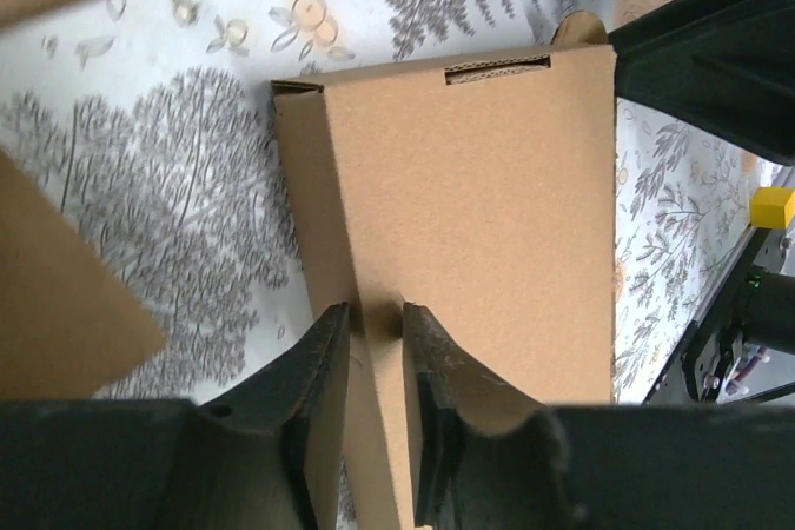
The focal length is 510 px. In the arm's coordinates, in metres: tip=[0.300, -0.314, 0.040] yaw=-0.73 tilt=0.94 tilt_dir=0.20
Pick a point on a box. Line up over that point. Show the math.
Box: pixel (450, 152)
Where the gripper would land: (381, 316)
Gap right in the image: about 0.023 m
Gap up in the image: about 0.048 m
Image right, in the arm's axes = (cos(yaw), sin(yaw)) = (cos(-0.73), sin(-0.73)) = (0.745, -0.667)
Image up, in the arm's axes = (-sin(yaw), cos(yaw)) = (0.667, 0.745)
Move = gap right * image right + gap up * image up = 0.023 * (0.745, -0.667) + 0.048 * (0.667, 0.745) = (0.049, 0.020) m
Goal = tip + move = (0.300, -0.314) + (0.049, 0.020) = (0.349, -0.294) m
Distance to move = sqrt(0.049^2 + 0.020^2) = 0.053 m
Lined up to begin with (within 0.02 m)? 0.053 >= 0.02, so no
